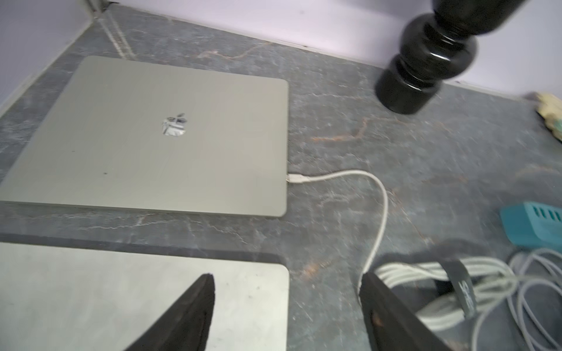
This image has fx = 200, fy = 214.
The spot at pixel [115, 170] has a depth from the camera of 23.0 centimeters.
Relative to the camera, the spot at pixel [75, 269] sits at a depth of 18.6 centimeters.
Out of the spot at pixel [64, 204] and the spot at pixel [385, 338], closest to the camera is the spot at pixel [385, 338].
